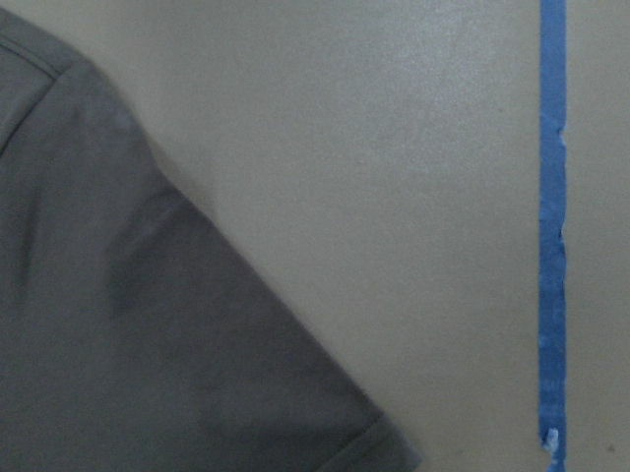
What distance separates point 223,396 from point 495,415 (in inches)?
3.99

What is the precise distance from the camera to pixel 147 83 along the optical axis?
18.9 centimetres

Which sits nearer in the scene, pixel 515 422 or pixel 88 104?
pixel 515 422

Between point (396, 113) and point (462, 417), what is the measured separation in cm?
11.9

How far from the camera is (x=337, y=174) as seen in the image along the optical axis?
18.0 centimetres

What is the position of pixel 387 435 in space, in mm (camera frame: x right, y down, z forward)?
(26, 74, 168)

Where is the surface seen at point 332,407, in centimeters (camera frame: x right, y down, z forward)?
(0.6, 6.5, 17.0)

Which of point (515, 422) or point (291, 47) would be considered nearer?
point (515, 422)

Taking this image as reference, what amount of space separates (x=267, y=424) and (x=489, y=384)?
0.276 ft

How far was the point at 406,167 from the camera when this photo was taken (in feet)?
0.585

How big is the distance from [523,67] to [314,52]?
83mm

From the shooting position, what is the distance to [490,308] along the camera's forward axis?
0.561 ft

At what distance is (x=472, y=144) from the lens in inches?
6.99

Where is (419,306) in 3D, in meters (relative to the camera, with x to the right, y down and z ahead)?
(0.039, 0.027, 0.173)

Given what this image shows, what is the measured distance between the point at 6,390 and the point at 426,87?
0.206 metres

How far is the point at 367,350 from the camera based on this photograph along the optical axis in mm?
172

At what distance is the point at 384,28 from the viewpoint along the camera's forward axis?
185 millimetres

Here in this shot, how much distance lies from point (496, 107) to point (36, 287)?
19.6 cm

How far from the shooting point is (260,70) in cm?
18.7

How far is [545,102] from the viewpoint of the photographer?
17.7cm
